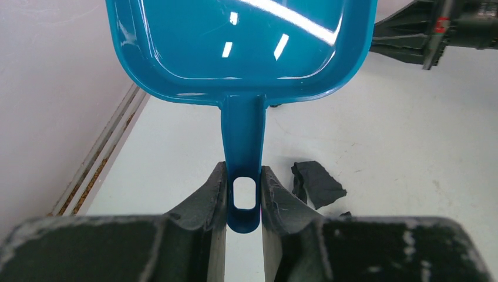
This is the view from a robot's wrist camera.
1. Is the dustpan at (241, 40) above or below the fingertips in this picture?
Above
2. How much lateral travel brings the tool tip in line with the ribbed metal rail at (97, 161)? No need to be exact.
Left 25 cm
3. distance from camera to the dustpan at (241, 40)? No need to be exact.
13 cm
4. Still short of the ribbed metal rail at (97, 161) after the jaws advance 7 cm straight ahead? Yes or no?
Yes
